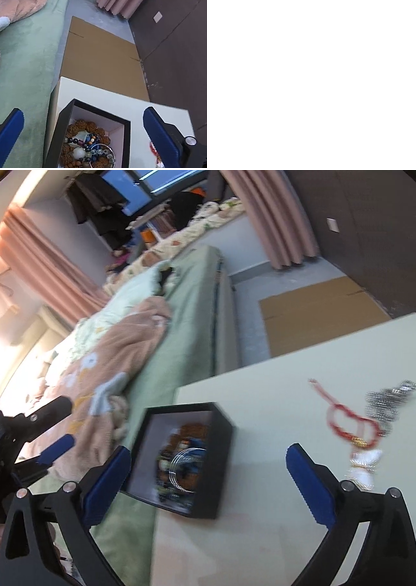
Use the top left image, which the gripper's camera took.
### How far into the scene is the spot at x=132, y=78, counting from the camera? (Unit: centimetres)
It's roughly 121.0 cm from the lens.

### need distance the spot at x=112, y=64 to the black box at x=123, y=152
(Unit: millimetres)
roughly 974 mm

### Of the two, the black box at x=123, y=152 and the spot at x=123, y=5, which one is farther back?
My answer is the spot at x=123, y=5.

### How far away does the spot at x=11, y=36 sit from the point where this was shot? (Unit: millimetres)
Estimated at 284 mm.

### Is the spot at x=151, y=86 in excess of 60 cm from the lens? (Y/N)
Y

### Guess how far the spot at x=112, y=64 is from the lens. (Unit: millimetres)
Approximately 1170 mm.

